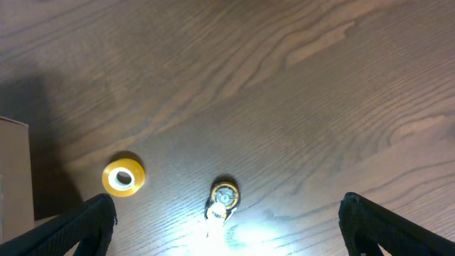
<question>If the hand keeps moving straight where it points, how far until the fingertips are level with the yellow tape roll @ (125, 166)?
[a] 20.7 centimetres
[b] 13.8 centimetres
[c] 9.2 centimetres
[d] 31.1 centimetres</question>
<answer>[a] 20.7 centimetres</answer>
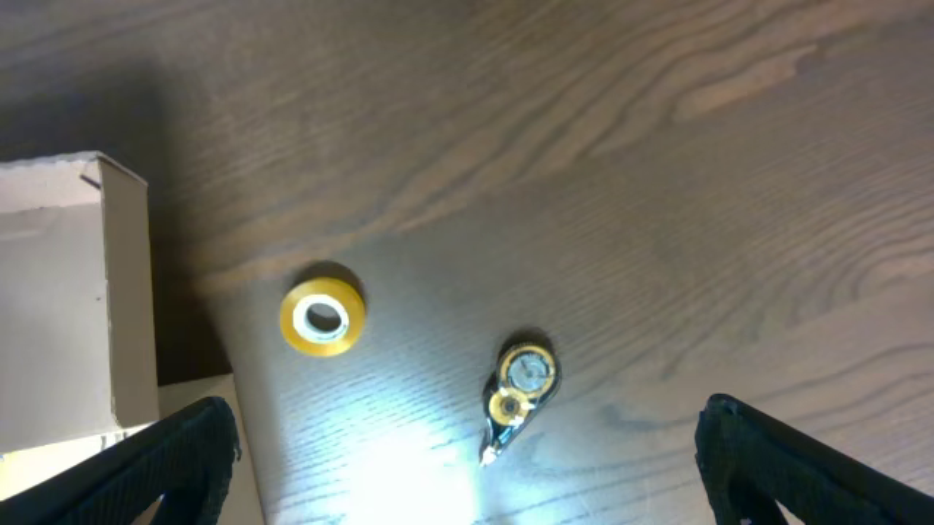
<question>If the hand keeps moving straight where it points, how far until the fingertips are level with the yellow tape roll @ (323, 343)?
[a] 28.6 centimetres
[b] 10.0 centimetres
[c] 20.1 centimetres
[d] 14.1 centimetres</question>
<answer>[c] 20.1 centimetres</answer>
